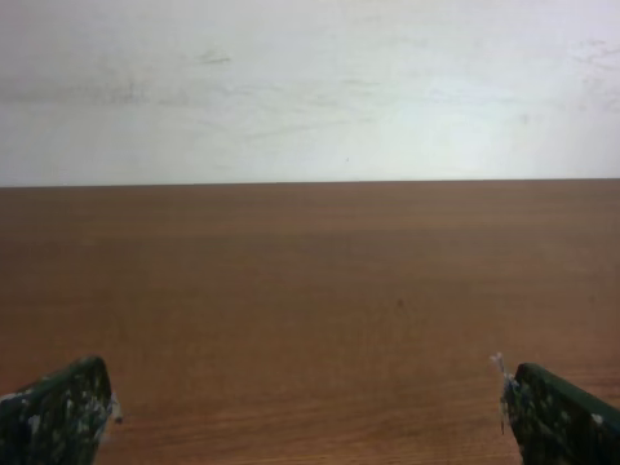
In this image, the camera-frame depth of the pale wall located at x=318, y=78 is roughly 565 mm.
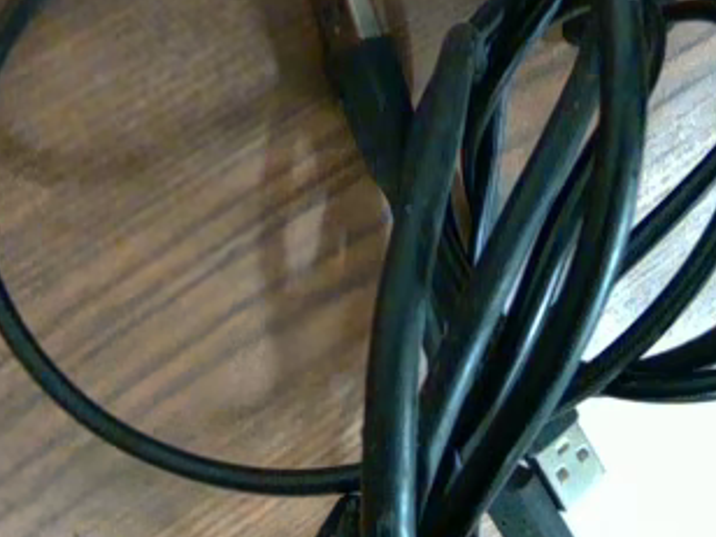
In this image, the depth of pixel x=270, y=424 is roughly 150 mm.
